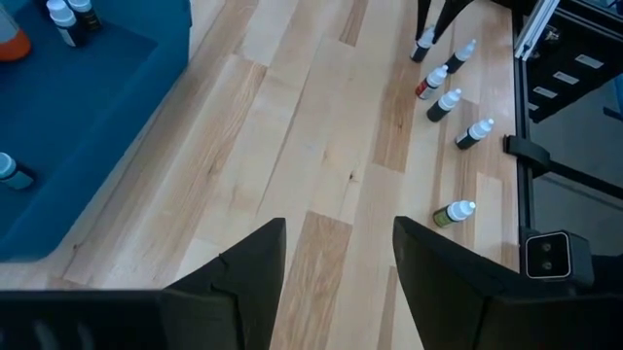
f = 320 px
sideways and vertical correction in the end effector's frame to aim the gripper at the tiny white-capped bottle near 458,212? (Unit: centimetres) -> It's 12.5 cm right and 7.6 cm down.
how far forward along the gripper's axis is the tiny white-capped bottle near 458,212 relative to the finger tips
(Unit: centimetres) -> 17.1 cm.
